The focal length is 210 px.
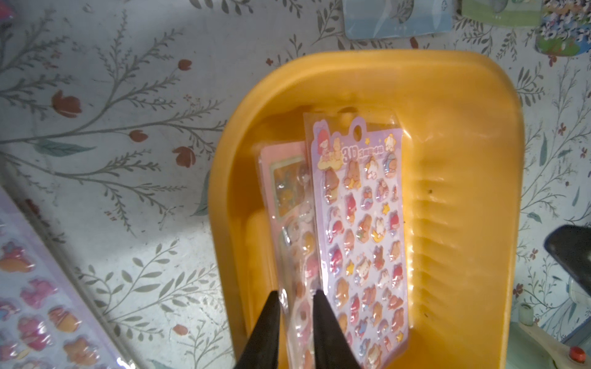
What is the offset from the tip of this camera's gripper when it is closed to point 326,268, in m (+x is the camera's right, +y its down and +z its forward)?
(0.018, -0.004, 0.027)

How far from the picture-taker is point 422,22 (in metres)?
0.15

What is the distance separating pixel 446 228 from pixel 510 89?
0.272ft

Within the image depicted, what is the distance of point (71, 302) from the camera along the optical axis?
0.11 m

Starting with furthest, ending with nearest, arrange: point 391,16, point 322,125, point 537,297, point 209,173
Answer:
point 537,297, point 391,16, point 209,173, point 322,125

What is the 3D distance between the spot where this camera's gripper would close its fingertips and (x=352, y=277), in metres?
0.05

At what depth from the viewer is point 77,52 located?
0.10 meters

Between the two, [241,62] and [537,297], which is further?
[537,297]

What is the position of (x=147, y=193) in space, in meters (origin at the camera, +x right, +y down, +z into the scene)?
(-0.083, 0.005, 0.117)

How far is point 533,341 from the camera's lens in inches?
8.72

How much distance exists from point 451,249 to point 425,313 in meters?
0.07

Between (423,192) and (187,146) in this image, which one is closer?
(187,146)

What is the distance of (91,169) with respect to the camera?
0.353 ft

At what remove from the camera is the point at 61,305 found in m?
0.11

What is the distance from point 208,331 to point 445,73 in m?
0.19

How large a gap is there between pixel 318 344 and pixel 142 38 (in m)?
0.15

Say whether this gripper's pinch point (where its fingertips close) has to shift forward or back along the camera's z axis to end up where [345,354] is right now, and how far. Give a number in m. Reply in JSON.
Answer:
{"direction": "back", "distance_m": 0.033}

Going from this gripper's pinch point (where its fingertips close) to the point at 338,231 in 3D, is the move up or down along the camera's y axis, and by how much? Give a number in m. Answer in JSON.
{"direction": "up", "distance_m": 0.025}

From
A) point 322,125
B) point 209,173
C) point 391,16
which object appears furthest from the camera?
point 391,16

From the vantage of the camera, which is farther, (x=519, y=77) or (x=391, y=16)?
(x=519, y=77)

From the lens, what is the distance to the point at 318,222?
117 mm

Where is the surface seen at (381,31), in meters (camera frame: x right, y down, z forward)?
(0.061, -0.101, 0.146)

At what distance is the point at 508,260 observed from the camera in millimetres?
118

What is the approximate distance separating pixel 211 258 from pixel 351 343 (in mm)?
108

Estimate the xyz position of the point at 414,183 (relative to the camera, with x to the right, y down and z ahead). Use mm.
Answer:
(88, 0, 153)

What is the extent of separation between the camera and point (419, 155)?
0.483ft

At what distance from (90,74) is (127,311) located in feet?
0.41
